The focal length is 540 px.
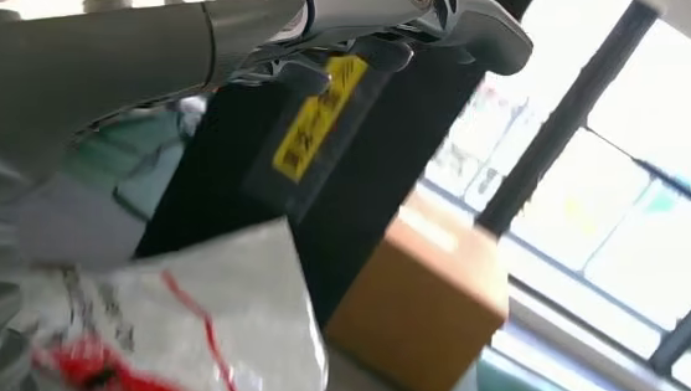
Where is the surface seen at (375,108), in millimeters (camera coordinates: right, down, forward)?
(17, -47, 289)

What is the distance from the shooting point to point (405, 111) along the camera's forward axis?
28.6cm

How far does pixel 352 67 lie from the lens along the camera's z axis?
0.289 m

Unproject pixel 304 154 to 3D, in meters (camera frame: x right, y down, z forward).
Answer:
(-0.022, -0.023, 0.303)

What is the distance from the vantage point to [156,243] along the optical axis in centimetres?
33.0

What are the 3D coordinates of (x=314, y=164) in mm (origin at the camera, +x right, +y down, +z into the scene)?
(-17, -17, 303)

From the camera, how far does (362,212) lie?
30.3 cm

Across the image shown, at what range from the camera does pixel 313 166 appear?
303 millimetres

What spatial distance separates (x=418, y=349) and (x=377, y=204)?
14.7 cm

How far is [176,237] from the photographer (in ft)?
1.074

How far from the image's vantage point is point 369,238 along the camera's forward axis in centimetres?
30.5

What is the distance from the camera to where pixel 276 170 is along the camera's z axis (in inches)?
12.13

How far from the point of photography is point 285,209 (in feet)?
1.021

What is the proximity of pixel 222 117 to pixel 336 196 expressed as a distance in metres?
0.078
